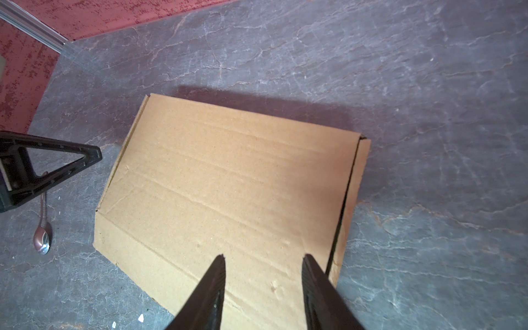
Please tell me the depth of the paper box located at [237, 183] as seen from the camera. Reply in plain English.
Roughly 18.0 cm from the viewpoint.
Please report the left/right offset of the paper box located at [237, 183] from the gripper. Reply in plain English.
Estimate: 2.4 cm left.
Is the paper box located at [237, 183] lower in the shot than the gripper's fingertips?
No.
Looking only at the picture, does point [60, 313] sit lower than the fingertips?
Yes.
